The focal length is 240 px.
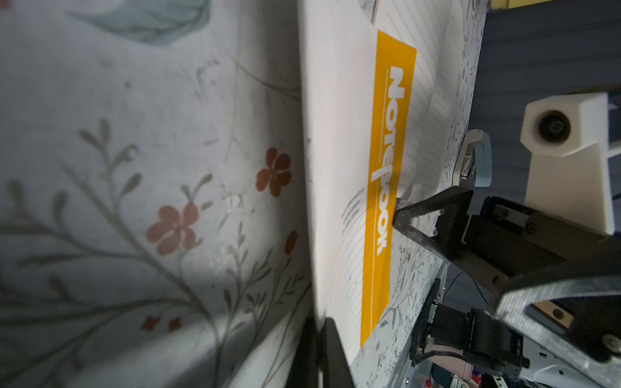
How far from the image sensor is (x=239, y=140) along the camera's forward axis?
7.2cm

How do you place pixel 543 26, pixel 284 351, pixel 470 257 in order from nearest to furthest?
pixel 284 351
pixel 470 257
pixel 543 26

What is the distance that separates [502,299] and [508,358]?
1.227ft

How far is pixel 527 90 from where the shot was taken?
54.3 cm

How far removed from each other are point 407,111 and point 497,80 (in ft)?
1.97

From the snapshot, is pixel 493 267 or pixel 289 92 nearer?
pixel 289 92

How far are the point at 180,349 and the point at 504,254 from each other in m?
0.22

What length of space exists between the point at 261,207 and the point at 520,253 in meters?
0.20

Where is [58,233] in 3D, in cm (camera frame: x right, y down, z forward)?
(-4.6, 0.7, 4.5)

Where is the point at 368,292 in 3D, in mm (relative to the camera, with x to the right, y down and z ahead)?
(42, 67, 171)

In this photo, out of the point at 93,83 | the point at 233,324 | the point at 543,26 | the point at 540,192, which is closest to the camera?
the point at 93,83

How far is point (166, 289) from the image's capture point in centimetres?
6.2

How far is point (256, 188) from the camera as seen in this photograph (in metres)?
0.08

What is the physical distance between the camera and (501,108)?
577 millimetres

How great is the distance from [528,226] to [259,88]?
0.20 m

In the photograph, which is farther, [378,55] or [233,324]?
[378,55]

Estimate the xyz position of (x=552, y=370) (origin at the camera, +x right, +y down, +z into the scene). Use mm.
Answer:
(351, 239, 327)

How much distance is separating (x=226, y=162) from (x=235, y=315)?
0.05 meters

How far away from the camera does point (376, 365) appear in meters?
0.24

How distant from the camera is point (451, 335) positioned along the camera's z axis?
411 millimetres

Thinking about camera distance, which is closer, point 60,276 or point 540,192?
point 60,276

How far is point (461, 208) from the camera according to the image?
204 millimetres

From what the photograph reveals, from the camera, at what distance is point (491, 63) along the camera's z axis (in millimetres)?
577
